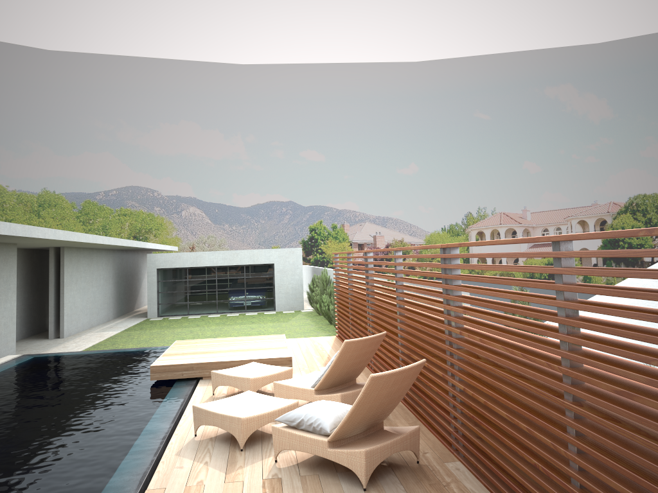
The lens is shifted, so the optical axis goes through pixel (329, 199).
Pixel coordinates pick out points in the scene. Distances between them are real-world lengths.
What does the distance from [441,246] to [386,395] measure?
1.31 meters

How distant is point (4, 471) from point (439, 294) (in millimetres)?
3967

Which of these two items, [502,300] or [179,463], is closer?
[179,463]

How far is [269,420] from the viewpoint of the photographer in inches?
206

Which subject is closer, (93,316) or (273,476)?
(273,476)

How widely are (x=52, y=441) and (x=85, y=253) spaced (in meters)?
16.8

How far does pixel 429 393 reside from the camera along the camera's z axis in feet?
17.4

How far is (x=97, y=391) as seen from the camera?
762cm

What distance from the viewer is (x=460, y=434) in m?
4.59

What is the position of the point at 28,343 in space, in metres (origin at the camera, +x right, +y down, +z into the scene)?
(-9.25, 4.47, 17.49)

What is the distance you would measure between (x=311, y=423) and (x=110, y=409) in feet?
10.8

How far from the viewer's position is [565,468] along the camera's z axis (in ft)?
9.66

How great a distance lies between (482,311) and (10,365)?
9.14m

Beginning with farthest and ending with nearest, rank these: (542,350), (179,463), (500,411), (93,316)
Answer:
(93,316)
(179,463)
(500,411)
(542,350)

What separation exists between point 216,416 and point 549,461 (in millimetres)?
3166

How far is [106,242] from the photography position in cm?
1834

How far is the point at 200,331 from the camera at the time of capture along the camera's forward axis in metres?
18.9

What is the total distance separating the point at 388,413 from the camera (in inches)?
184

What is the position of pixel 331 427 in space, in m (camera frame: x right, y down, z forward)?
(0.02, 1.78, 4.40)

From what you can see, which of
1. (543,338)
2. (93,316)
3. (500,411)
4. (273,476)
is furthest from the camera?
(93,316)

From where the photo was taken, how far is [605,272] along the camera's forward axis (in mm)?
2548

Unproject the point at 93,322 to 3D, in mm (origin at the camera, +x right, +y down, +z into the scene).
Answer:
(-9037, 4751, 21789)

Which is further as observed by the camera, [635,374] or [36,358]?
[36,358]
